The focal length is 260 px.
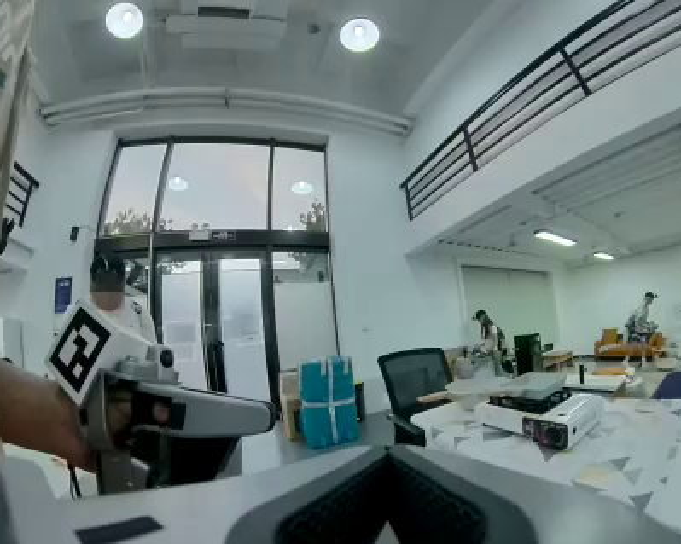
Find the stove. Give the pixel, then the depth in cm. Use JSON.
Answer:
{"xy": [552, 411], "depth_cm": 47.3}

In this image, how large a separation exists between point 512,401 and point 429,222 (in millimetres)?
3175

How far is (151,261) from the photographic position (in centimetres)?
330.3

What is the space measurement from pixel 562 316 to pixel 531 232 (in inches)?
129.49

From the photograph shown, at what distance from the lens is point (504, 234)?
12.754ft

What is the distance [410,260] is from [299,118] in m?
3.063

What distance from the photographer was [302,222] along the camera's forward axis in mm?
4062

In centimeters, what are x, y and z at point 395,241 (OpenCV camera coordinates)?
(88.2, -51.9, 417.8)

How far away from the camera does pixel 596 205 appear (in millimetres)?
2566

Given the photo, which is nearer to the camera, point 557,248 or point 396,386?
point 396,386

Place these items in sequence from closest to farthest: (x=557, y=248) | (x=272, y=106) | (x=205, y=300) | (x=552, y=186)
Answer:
(x=552, y=186) < (x=205, y=300) < (x=272, y=106) < (x=557, y=248)

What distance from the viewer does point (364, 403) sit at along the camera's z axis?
318.7 centimetres

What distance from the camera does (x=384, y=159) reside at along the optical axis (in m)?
4.548

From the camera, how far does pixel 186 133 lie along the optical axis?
3.870 m

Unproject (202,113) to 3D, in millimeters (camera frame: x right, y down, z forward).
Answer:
(-2226, -2537, 3732)

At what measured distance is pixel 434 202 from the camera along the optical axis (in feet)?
11.606

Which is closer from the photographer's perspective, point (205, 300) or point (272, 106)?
point (205, 300)

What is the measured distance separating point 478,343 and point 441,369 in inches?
126.04
